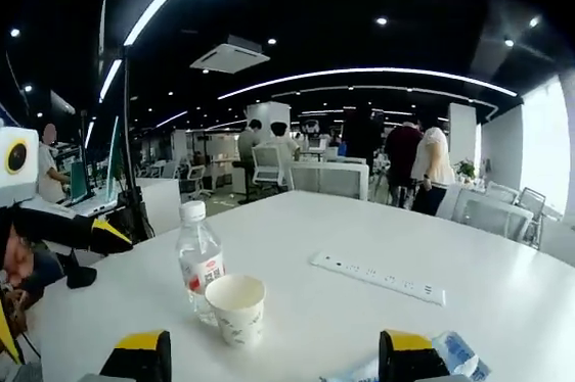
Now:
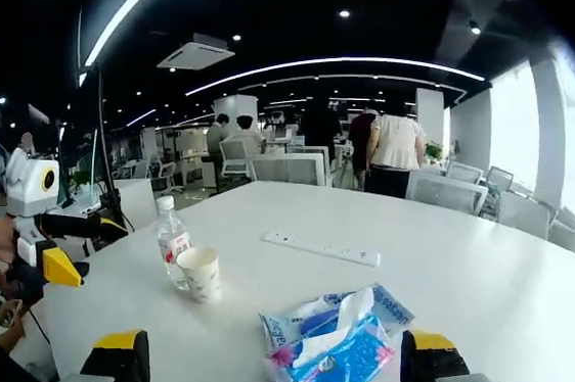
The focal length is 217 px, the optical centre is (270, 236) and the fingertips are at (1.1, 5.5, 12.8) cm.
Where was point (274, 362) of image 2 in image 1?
out of view
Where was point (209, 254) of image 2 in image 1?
[252, 291]
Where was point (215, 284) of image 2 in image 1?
[256, 328]
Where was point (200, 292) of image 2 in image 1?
[235, 337]
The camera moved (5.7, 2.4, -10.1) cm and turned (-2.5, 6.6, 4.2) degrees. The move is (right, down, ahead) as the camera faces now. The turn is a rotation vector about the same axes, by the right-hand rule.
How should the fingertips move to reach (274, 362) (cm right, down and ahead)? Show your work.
Match in image 1: out of view, so can't triangulate
Estimated depth ≈ 21.1 cm
Right of the camera ≈ 0.5 cm
Down from the camera ≈ 13.9 cm
Offset = (right, down, depth) - fingertips = (0.5, 13.9, 21.1) - (1.1, 5.5, 12.8) = (-0.6, 8.4, 8.3) cm
Is that point where the fingertips would close? no
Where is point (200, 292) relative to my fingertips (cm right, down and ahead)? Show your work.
Match in image 1: (235, 337)
Lens distortion: too large to triangulate
Estimated depth ≈ 34.8 cm
Right of the camera ≈ -12.0 cm
Down from the camera ≈ 9.6 cm
Offset = (right, down, depth) - fingertips = (-12.0, 9.6, 34.8) - (1.1, 5.5, 12.8) = (-13.1, 4.1, 22.0) cm
Is that point where the fingertips would close? no
